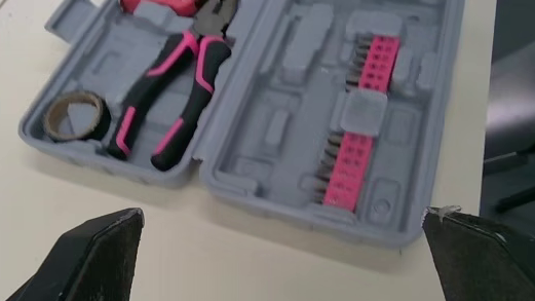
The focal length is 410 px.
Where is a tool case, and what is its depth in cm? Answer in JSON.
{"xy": [282, 98], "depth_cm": 24.7}
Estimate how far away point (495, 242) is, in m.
0.074
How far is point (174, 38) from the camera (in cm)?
27.4
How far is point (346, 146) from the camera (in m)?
0.219
